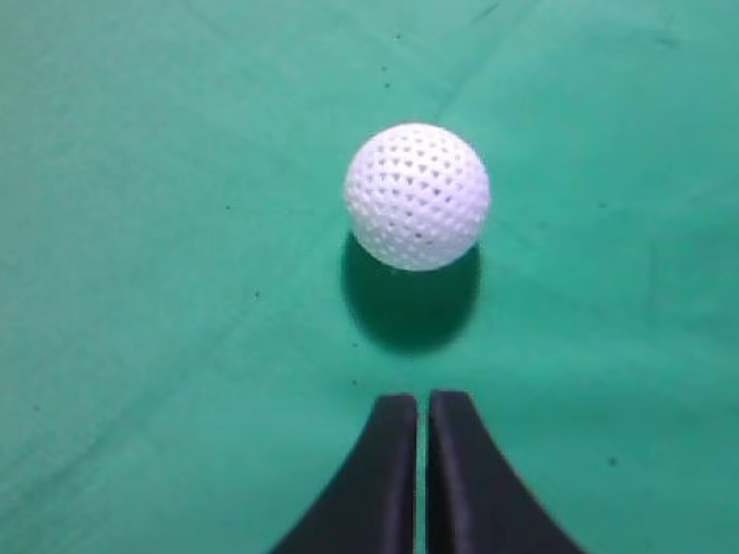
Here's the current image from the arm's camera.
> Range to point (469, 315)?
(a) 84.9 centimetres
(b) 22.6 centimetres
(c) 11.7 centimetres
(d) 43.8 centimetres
b
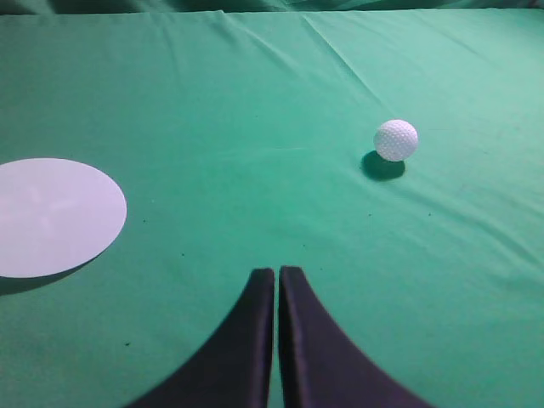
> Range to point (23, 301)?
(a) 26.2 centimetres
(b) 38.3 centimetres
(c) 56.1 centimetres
a
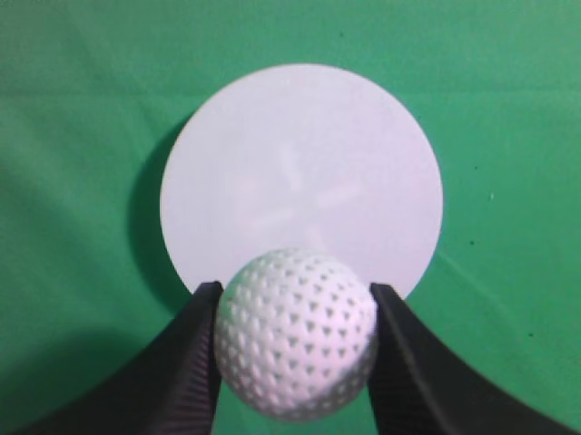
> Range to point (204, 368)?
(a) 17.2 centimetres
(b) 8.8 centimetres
b
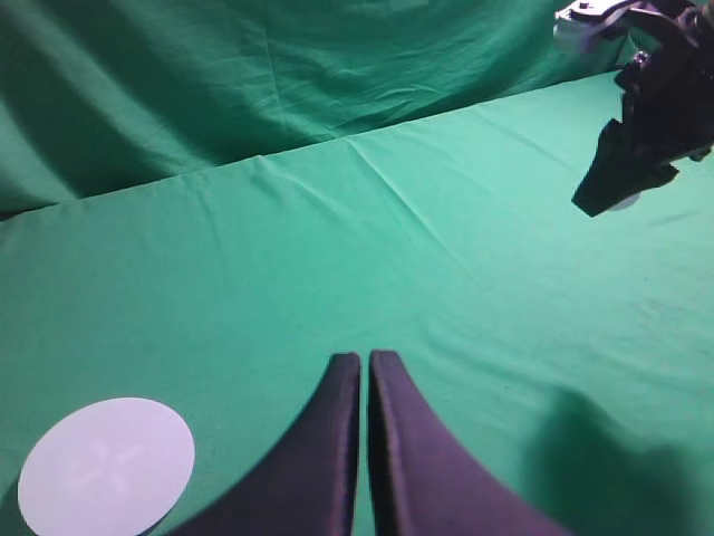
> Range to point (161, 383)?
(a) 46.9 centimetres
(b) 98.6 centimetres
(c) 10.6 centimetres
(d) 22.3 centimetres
a
